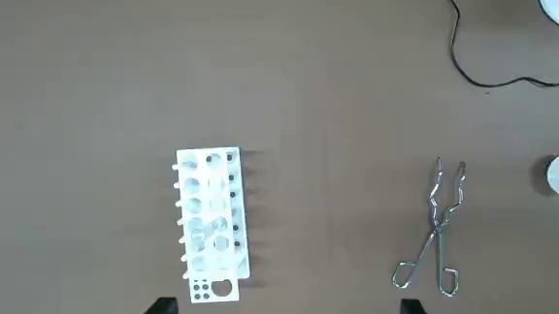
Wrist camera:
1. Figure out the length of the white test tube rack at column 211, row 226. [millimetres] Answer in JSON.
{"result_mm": 219}
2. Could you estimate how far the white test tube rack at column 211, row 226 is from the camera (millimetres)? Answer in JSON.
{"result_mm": 530}
